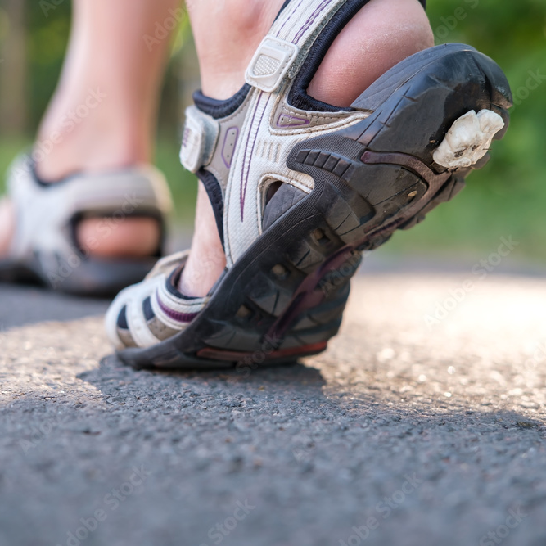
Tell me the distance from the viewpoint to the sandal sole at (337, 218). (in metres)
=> ~0.542 metres
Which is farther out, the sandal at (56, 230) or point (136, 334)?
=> the sandal at (56, 230)
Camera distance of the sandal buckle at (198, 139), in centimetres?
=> ~59.2 centimetres
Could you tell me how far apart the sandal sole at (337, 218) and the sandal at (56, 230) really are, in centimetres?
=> ~37.8 centimetres
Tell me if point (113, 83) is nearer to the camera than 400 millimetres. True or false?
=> false
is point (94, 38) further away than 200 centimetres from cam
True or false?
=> false
